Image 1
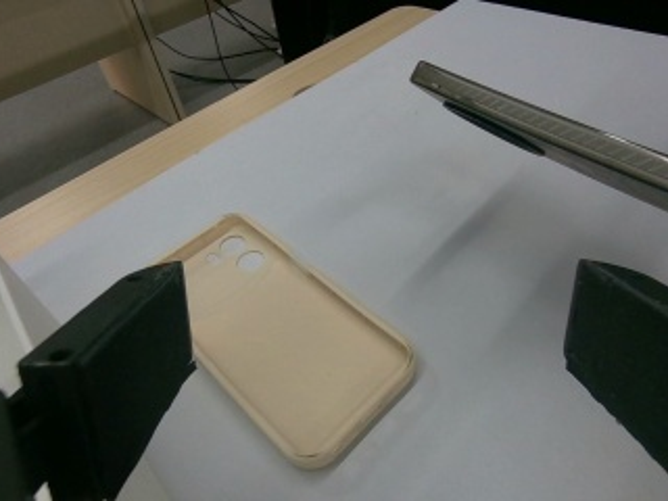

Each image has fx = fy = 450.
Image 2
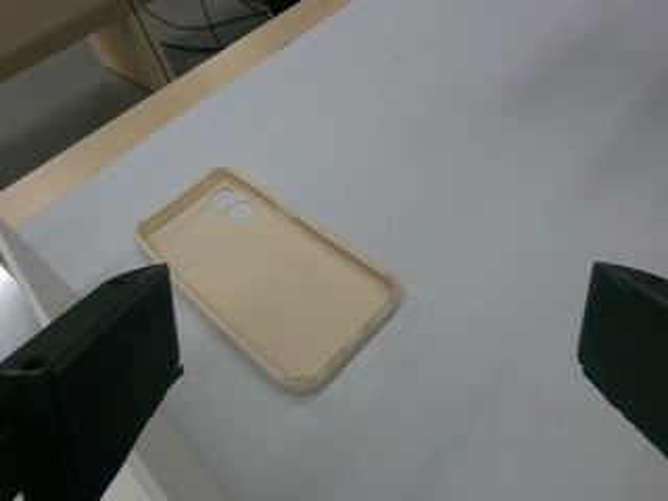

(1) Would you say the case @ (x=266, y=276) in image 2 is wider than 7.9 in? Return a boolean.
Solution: False
